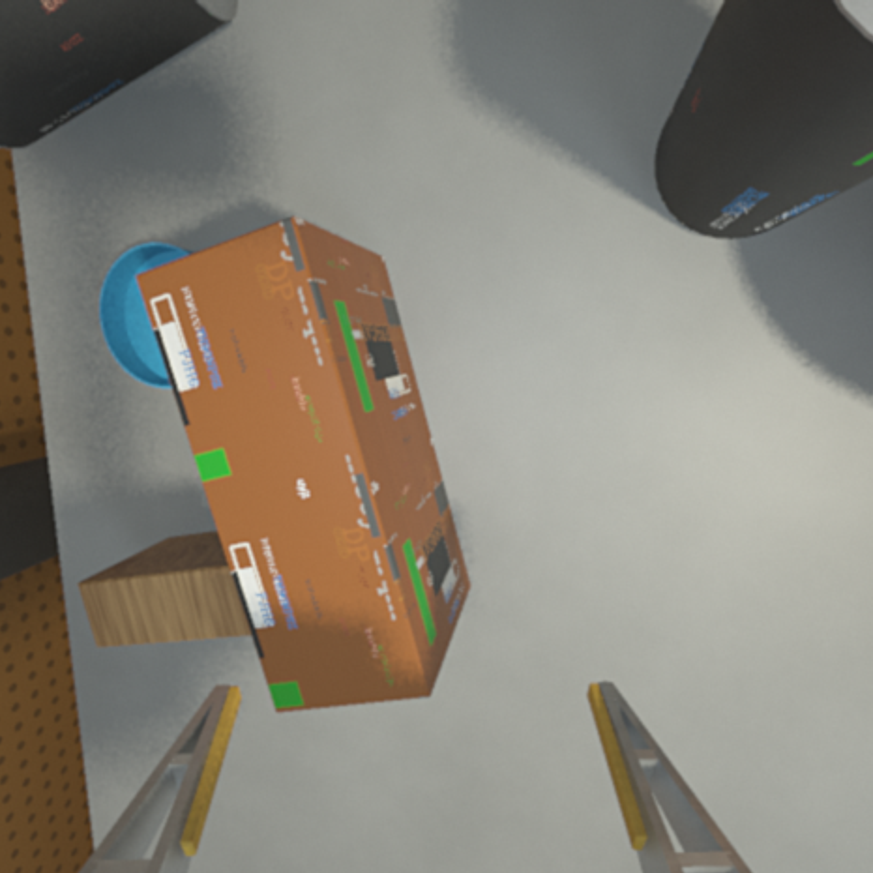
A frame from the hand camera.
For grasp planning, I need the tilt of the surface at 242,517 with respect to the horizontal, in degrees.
0°
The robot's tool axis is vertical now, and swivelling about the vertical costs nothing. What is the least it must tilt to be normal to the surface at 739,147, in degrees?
90°
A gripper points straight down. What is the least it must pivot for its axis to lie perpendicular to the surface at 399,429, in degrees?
90°
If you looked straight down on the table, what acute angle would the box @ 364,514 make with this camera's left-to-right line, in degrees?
75°
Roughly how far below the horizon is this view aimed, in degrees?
74°
